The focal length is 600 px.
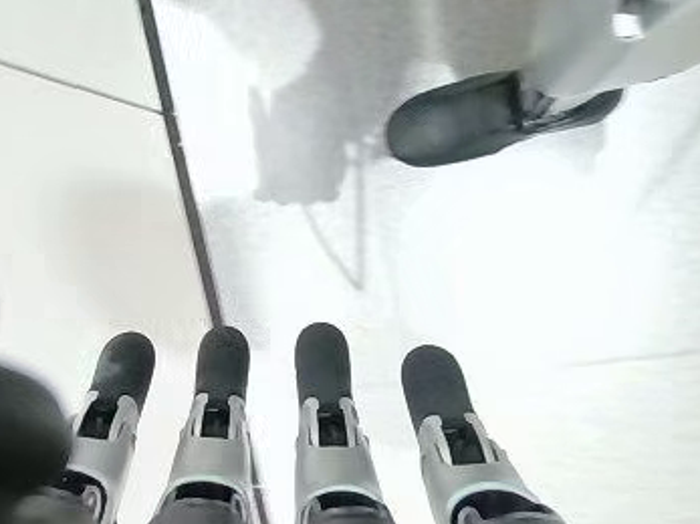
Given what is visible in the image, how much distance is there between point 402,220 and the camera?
57.1cm

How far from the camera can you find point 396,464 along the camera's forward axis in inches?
22.95

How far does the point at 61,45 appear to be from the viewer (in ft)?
1.20

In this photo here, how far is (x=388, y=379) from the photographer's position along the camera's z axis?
1.904ft

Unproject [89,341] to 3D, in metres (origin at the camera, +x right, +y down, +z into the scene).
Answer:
(-0.150, 0.044, 0.325)

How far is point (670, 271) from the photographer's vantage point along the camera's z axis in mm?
548

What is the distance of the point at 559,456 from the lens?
564 mm

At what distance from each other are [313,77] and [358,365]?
0.27 metres

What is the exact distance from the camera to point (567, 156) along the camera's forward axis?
21.78 inches

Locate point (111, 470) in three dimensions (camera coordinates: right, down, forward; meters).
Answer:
(-0.038, 0.033, 0.088)

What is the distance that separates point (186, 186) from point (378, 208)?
17.5cm

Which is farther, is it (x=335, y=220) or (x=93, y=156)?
(x=335, y=220)

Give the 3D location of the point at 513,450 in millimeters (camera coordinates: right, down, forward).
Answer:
(148, 174, 570)

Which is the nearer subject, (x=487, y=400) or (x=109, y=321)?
(x=109, y=321)

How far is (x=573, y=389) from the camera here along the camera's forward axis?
22.08 inches

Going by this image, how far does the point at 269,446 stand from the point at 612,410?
0.31 m

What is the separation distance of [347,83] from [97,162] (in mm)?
264

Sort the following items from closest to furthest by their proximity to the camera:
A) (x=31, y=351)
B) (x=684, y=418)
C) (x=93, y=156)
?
(x=31, y=351)
(x=93, y=156)
(x=684, y=418)

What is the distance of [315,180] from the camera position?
1.894 ft

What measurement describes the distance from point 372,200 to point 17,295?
35.7 cm

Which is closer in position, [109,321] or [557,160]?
[109,321]

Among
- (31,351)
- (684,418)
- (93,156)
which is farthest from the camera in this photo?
(684,418)

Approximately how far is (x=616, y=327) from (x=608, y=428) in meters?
0.09
